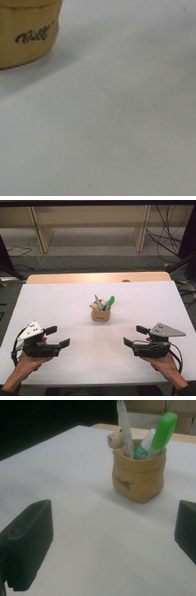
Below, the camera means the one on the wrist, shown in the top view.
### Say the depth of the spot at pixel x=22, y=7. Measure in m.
0.262 metres

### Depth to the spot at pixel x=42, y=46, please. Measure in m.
0.302 metres

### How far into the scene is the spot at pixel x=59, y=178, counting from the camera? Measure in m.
0.237 metres

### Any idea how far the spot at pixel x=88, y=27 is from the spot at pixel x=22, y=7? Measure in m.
0.128 metres

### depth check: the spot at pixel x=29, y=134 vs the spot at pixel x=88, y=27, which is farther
the spot at pixel x=88, y=27

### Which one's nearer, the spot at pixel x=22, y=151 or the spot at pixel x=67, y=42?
the spot at pixel x=22, y=151

